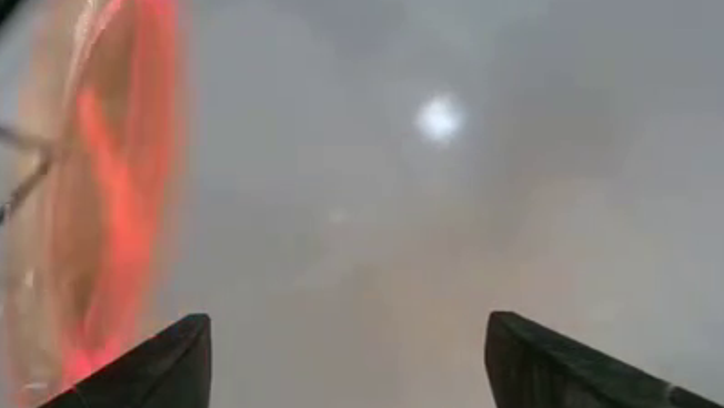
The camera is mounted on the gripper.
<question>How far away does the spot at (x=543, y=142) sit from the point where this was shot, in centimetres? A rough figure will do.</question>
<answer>approximately 26 cm</answer>
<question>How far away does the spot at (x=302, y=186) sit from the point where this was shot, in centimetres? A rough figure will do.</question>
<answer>approximately 32 cm</answer>
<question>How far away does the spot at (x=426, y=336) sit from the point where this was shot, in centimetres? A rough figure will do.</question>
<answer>approximately 26 cm</answer>
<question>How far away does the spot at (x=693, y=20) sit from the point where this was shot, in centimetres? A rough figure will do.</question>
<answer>approximately 24 cm</answer>
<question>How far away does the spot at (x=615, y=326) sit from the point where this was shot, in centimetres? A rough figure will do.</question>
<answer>approximately 23 cm</answer>
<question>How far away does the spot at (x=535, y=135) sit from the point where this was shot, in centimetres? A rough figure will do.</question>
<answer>approximately 26 cm</answer>
